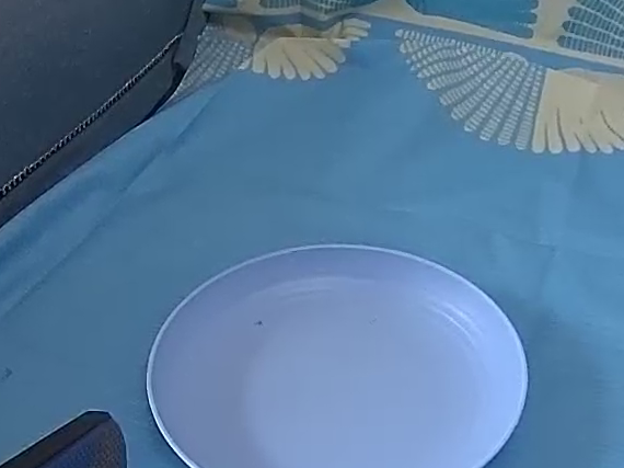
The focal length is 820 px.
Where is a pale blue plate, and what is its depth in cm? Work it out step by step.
Pixel: (325, 384)
Edges: (147, 383), (527, 383)
Size in pixels = 527 − 147 = 380 px
Physical size ≈ 19.5 cm
Distance from the camera = focal length × physical size / size in pixels = 820 × 19.5 / 380 = 42.1 cm
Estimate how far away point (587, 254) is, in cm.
53.5
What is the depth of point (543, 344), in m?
0.470
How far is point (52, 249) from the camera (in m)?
0.517
